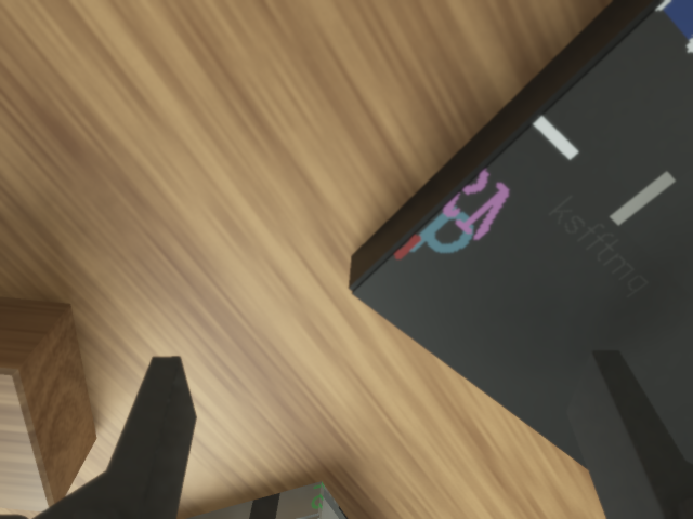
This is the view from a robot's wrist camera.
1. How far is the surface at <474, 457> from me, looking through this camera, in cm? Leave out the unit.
16.5
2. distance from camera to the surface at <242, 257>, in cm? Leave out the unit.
13.6
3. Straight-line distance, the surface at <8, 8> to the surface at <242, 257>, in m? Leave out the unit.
0.067
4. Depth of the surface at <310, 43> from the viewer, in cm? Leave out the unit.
11.1
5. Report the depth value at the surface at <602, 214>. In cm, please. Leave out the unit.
10.9
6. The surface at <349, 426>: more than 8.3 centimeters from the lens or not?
Yes.
